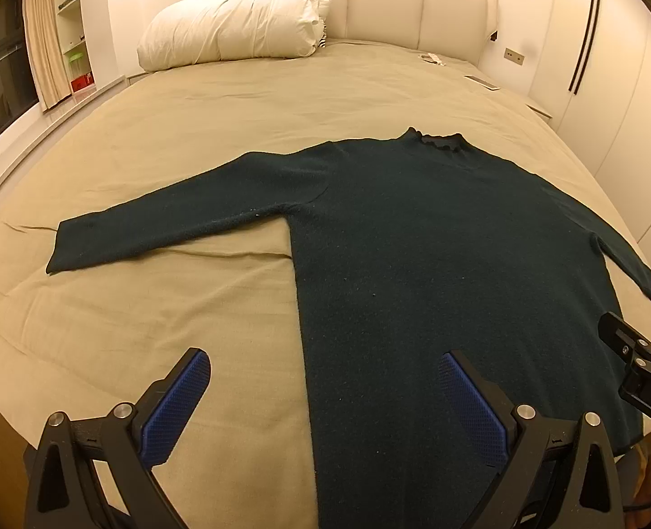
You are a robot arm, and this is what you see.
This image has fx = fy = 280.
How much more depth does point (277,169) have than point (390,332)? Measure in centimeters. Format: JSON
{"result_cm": 16.8}
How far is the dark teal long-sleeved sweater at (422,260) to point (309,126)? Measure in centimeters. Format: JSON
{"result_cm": 40.8}
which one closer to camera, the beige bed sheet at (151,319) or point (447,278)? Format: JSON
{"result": "beige bed sheet at (151,319)"}
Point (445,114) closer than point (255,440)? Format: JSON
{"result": false}
